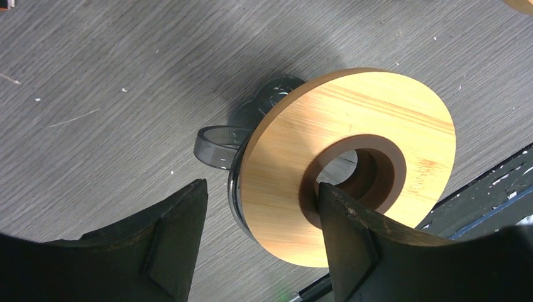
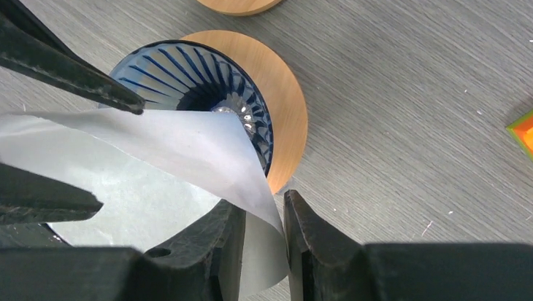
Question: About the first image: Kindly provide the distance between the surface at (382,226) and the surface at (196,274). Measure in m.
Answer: Straight line: 0.249 m.

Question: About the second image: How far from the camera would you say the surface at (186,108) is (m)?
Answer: 0.212 m, roughly.

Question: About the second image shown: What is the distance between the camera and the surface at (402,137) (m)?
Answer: I'd say 0.279 m.

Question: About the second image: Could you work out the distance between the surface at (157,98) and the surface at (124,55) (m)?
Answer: Around 0.162 m, point to point.

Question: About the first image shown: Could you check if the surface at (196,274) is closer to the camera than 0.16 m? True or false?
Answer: false

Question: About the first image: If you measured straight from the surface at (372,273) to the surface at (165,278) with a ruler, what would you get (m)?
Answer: Roughly 0.065 m.

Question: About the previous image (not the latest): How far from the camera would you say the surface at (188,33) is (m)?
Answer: It's about 0.181 m away.

